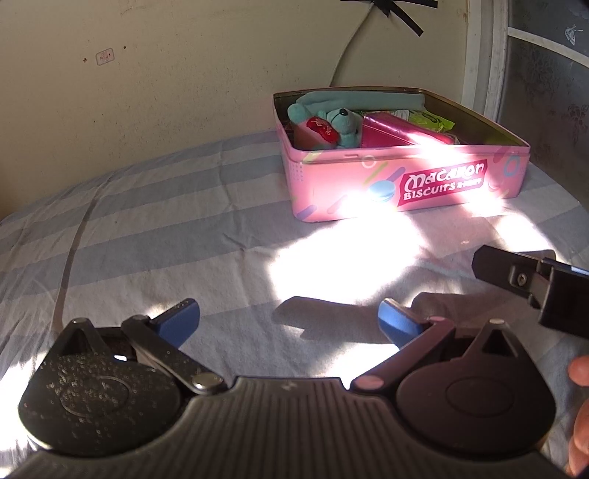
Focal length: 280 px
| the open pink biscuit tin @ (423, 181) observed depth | 23.1 cm. |
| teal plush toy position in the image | (339, 122) |
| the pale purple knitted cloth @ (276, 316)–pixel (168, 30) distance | Not in this picture. |
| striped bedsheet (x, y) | (147, 228) |
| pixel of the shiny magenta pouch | (390, 133) |
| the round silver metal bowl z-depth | Not in this picture. |
